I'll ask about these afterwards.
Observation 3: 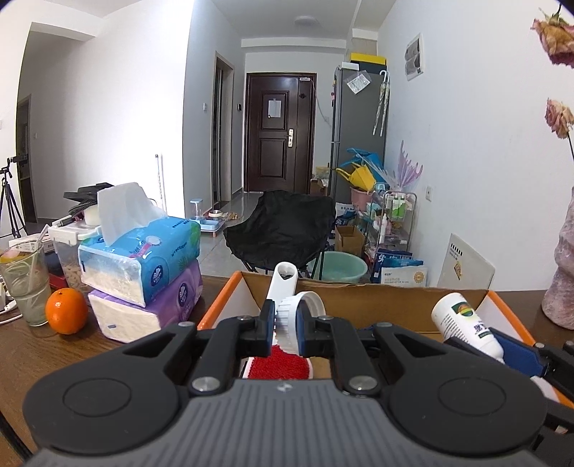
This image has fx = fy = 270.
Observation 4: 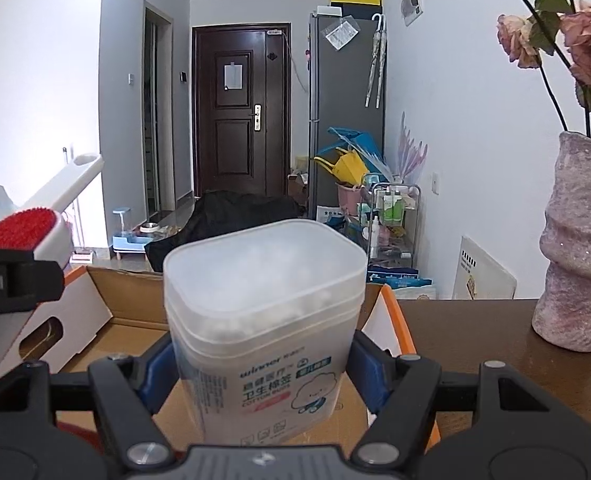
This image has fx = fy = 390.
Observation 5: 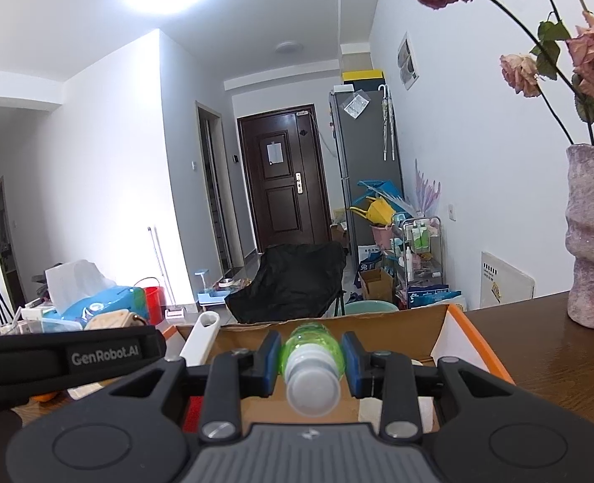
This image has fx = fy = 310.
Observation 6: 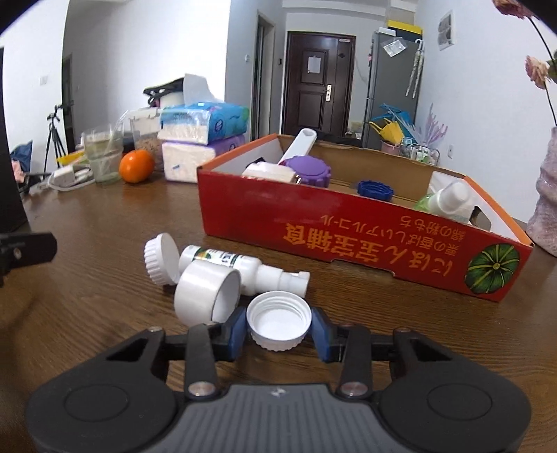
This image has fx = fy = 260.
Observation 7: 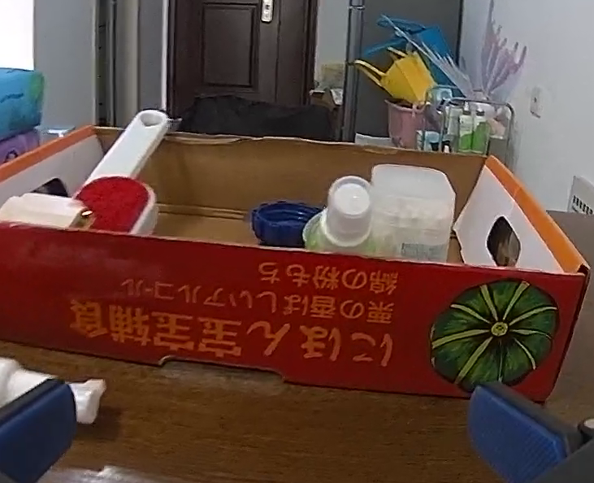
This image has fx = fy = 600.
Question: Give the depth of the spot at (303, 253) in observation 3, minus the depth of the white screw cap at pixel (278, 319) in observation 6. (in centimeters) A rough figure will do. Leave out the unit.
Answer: 122

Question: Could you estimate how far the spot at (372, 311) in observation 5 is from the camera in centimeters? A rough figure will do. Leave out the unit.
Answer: 180

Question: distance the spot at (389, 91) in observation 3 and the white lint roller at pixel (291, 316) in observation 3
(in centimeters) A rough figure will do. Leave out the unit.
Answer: 290

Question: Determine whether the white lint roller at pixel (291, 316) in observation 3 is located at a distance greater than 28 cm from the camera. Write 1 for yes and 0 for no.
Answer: 0

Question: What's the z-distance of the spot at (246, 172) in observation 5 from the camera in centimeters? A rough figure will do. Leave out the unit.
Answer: 458

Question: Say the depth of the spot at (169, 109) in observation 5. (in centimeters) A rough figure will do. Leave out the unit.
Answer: 252

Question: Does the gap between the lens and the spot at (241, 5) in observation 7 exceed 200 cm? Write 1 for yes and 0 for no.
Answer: 1

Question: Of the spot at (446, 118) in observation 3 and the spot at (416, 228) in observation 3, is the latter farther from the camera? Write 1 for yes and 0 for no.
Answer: 1

